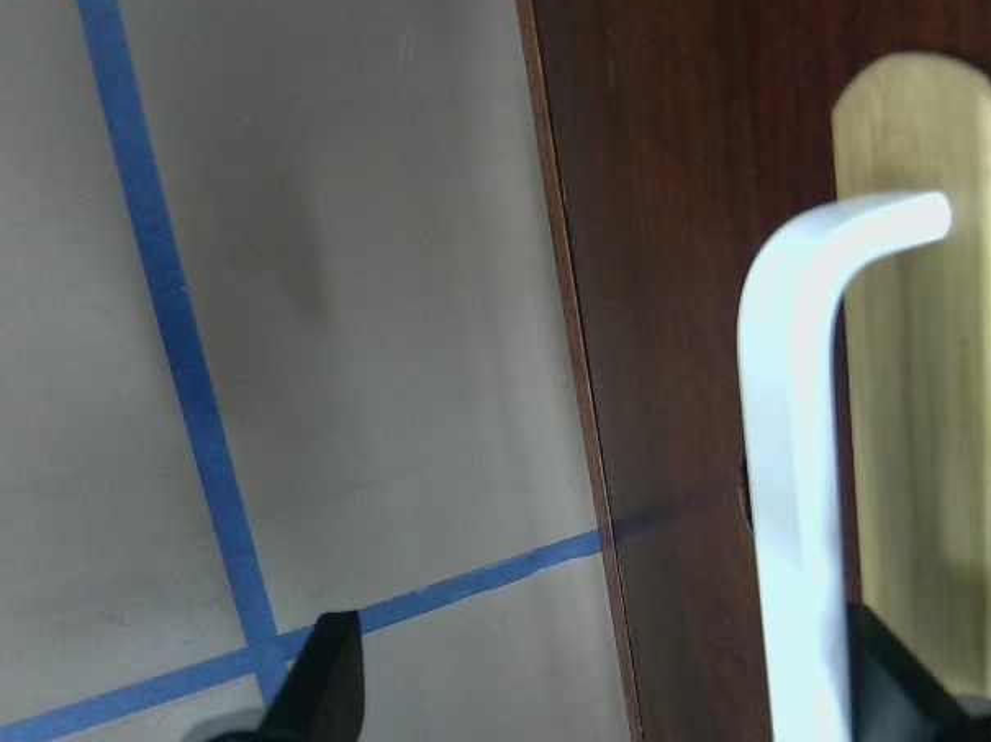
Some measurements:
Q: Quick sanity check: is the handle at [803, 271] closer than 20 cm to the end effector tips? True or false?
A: true
